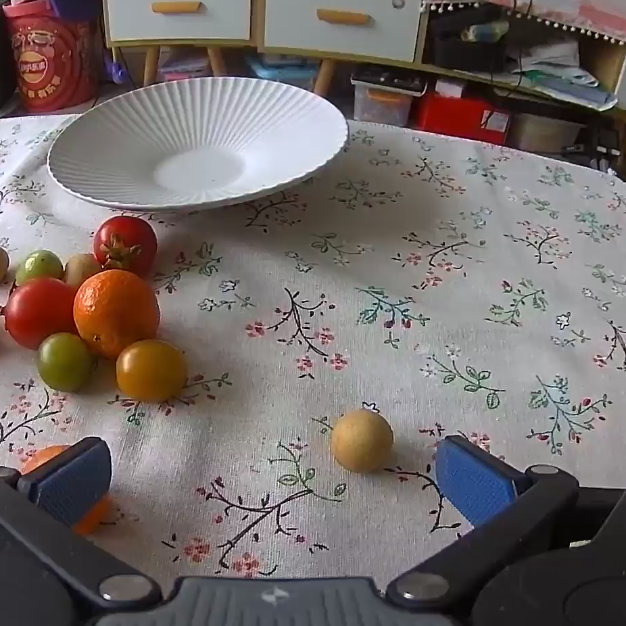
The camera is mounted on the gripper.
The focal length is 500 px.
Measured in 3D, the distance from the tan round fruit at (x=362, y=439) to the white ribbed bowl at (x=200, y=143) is 0.280 metres.
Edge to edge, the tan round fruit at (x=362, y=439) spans 0.025 metres.
